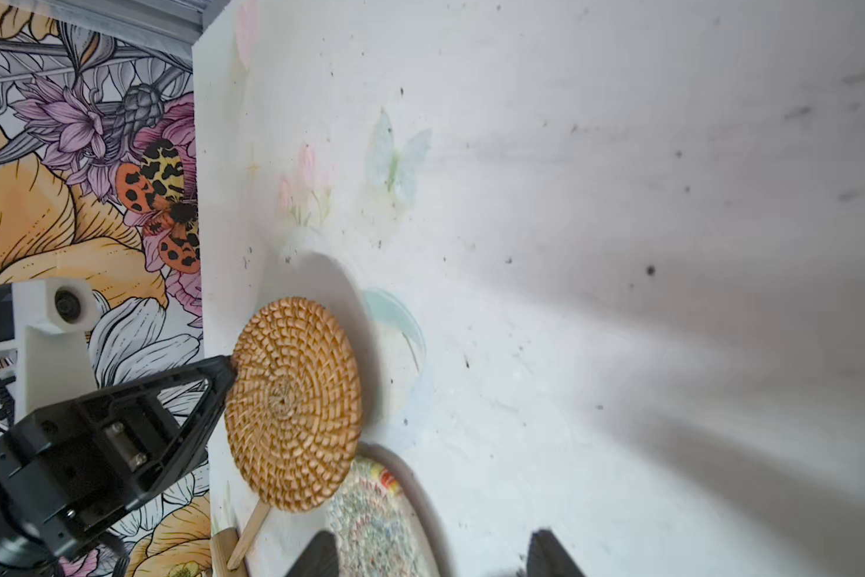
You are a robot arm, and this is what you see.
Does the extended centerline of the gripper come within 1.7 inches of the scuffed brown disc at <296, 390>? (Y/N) N.
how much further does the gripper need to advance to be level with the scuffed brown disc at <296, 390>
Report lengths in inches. About 4.5 inches.
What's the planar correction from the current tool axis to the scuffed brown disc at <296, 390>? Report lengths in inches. Left: 2.8 inches, down: 1.4 inches.
